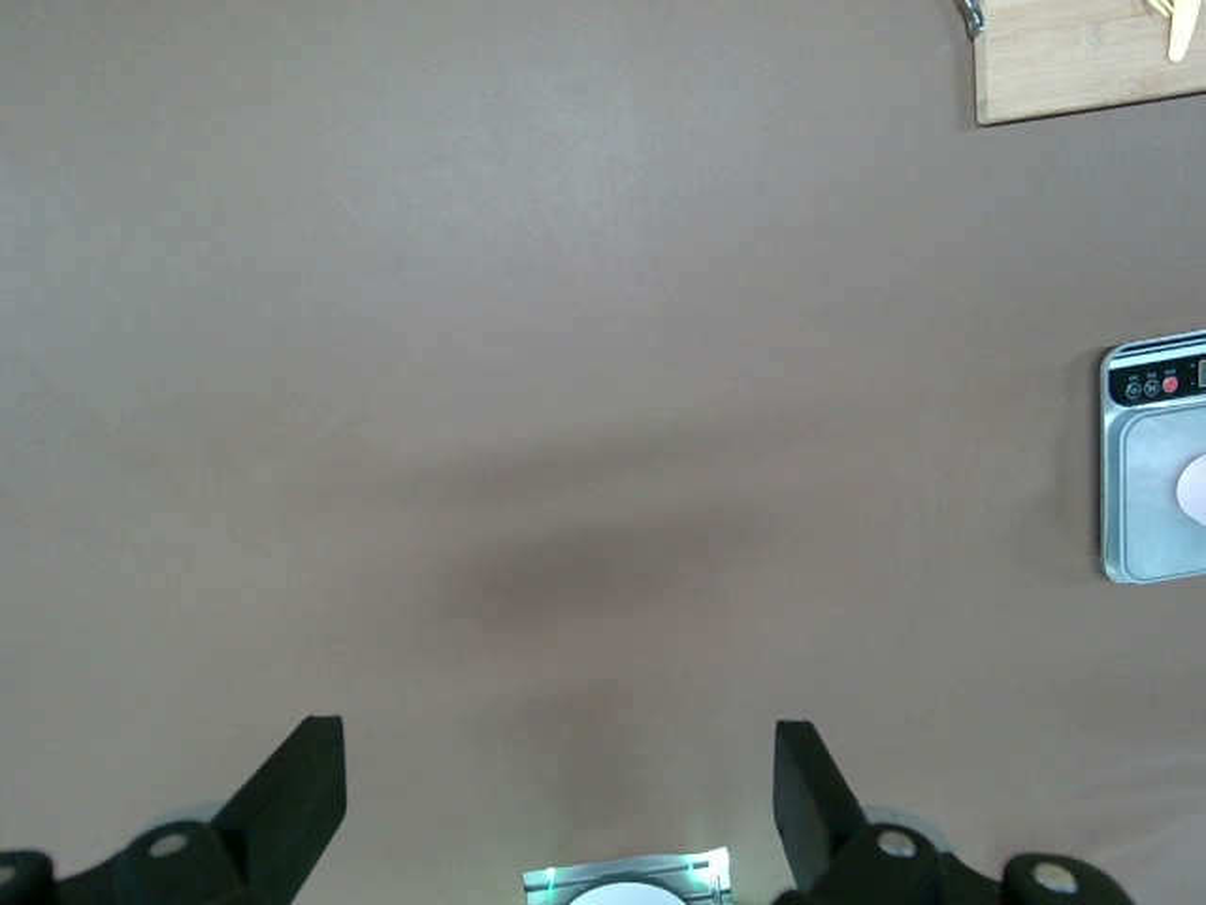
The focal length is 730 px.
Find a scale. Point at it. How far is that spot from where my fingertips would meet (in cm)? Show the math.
Where the fingertips would meet: at (563, 737), depth ≈ 16.4 cm
Scale: at (1154, 472), depth ≈ 57.1 cm
Ahead = object depth - fingertip depth = 57.1 - 16.4 = 40.7 cm
Right of the fingertips ≈ 44.0 cm
Down from the fingertips ≈ -5.3 cm
Total distance = sqrt(ahead^2 + right^2 + down^2) = sqrt(40.7^2 + 44.0^2 + (-5.3)^2) = 60.2 cm
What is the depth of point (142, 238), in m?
0.53
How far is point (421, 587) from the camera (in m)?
0.60
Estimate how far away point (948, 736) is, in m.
0.66
